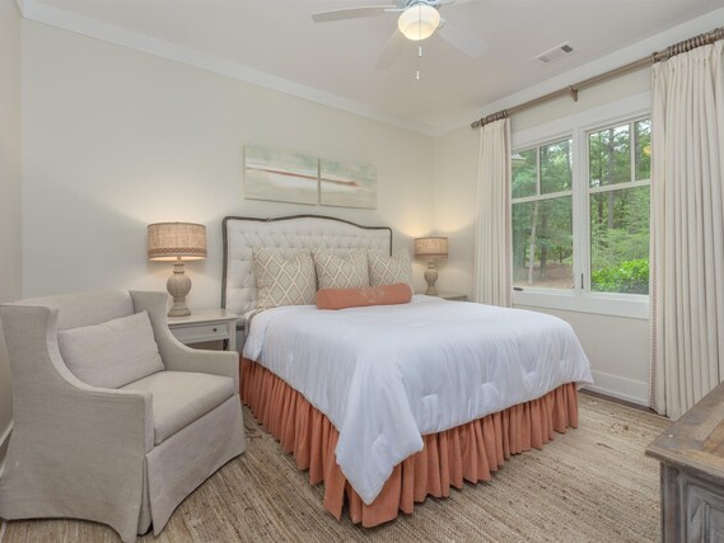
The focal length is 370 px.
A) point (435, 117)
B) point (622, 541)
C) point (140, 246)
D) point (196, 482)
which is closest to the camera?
point (622, 541)

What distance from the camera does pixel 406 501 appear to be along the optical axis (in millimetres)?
1613

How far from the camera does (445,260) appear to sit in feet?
15.1

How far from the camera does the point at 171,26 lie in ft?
8.77

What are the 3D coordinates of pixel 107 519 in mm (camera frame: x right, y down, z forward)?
(-1067, 1040, 1522)

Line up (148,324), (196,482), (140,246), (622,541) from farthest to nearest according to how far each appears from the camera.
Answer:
(140,246)
(148,324)
(196,482)
(622,541)

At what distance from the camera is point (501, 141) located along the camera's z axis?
150 inches

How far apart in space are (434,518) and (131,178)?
2.99 meters

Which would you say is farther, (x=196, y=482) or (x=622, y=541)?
(x=196, y=482)

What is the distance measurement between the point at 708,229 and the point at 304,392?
285 cm

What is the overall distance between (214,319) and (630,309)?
3249 millimetres

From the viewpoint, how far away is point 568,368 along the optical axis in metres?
2.26

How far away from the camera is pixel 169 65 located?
9.59 feet

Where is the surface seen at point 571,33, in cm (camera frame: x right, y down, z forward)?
(160, -181, 281)

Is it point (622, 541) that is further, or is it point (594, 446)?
point (594, 446)

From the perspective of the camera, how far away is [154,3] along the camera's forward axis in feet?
7.97

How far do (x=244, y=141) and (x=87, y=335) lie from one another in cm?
215

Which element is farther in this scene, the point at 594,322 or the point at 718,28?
the point at 594,322

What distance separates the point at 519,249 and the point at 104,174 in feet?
12.6

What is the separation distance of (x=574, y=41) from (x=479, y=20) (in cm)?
88

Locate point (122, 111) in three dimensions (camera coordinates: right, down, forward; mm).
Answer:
(-1805, -1210, 2742)

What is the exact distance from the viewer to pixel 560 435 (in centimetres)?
237

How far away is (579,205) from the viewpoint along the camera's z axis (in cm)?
335
